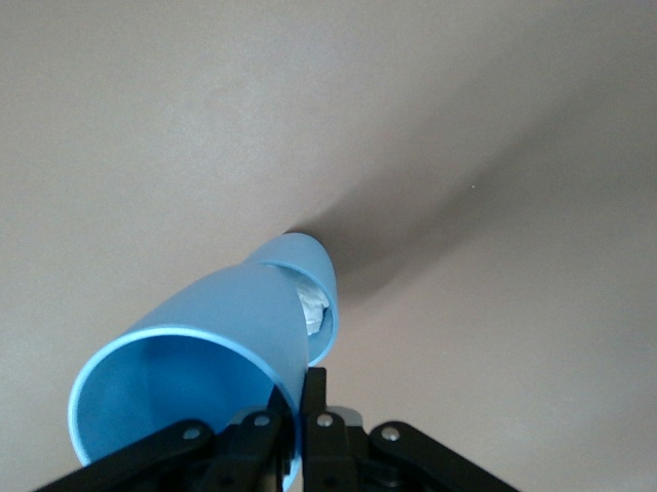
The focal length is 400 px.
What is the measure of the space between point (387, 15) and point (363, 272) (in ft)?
0.649

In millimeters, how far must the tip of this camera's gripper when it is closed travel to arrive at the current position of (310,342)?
100

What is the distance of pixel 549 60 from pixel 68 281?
0.446m

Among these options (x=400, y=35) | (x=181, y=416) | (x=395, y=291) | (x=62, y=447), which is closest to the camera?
(x=181, y=416)

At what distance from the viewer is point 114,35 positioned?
0.983ft

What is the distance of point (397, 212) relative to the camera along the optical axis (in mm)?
326

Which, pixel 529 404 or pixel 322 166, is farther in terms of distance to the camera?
pixel 529 404

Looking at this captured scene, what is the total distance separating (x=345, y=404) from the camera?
39.0cm

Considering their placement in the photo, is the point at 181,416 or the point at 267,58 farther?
the point at 267,58

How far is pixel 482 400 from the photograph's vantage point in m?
0.377

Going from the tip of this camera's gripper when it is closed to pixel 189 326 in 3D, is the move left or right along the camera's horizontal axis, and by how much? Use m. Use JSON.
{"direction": "left", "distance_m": 0.033}

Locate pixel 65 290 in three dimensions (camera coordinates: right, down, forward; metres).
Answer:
(-0.253, 0.041, 0.374)

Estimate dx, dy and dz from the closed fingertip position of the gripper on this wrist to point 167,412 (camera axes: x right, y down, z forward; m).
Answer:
(-0.061, 0.013, 0.009)

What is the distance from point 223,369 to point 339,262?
0.525 feet

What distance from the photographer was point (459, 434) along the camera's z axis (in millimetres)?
391

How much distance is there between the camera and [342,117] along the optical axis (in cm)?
30.6

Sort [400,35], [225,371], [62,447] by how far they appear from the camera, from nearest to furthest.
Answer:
[225,371]
[400,35]
[62,447]

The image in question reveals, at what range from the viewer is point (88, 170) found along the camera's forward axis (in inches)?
13.18

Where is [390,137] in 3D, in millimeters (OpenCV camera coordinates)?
(46, -85, 308)

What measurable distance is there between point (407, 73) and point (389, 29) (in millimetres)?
33

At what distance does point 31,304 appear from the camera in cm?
38.2

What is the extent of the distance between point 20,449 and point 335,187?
46.3cm

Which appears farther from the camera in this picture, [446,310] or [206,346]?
[446,310]

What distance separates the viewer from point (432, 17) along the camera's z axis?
28.0 cm

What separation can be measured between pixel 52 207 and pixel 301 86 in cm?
24.4

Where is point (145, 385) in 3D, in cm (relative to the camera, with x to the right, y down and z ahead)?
(-8.1, 6.0, 17.1)

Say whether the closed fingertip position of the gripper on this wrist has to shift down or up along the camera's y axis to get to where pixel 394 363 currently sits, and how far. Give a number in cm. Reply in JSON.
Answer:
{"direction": "down", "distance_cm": 4.9}
